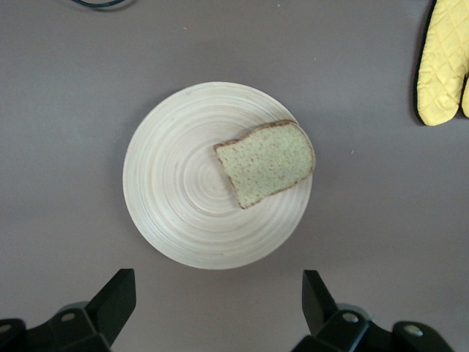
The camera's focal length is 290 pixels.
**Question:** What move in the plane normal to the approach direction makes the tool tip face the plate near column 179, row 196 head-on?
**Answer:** Left: 84 mm; up: 8 mm.

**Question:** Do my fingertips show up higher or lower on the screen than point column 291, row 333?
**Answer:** Higher.

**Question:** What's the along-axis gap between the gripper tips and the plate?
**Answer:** 306 mm.

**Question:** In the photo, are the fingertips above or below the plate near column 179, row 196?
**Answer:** Below.

